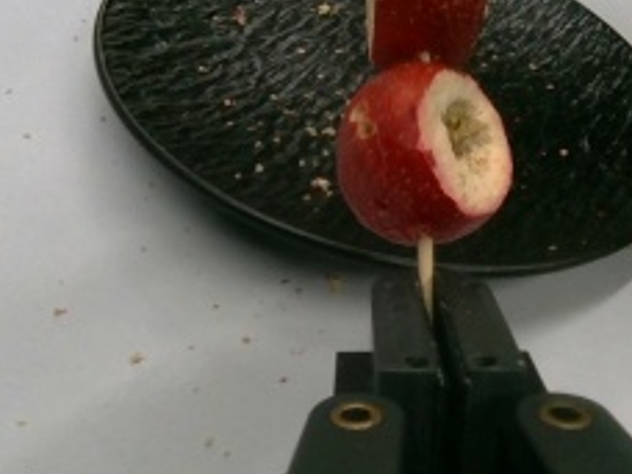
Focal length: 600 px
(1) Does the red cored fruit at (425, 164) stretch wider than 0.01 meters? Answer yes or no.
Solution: Yes
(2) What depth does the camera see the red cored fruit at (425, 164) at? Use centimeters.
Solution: 8.6
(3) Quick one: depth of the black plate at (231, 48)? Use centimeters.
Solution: 21.6
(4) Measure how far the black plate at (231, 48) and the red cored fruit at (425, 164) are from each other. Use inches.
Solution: 6.2
